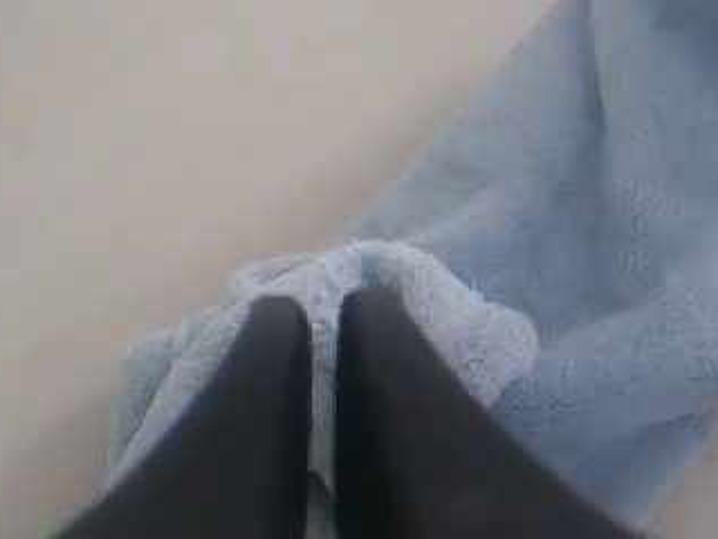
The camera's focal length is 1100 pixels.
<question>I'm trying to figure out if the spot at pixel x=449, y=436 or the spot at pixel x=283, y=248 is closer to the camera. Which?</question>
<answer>the spot at pixel x=449, y=436</answer>
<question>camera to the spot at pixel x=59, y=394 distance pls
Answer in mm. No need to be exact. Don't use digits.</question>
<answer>three hundred sixty-four millimetres</answer>
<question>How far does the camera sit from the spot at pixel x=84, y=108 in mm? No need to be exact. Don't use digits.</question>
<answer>four hundred thirty-four millimetres</answer>
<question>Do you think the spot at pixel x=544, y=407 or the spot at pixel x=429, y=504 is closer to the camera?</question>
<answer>the spot at pixel x=429, y=504</answer>
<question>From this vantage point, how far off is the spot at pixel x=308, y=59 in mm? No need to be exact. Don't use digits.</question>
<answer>four hundred fifty-three millimetres</answer>
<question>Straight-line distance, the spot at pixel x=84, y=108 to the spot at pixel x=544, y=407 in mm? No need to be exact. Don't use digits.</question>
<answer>two hundred twenty-two millimetres</answer>
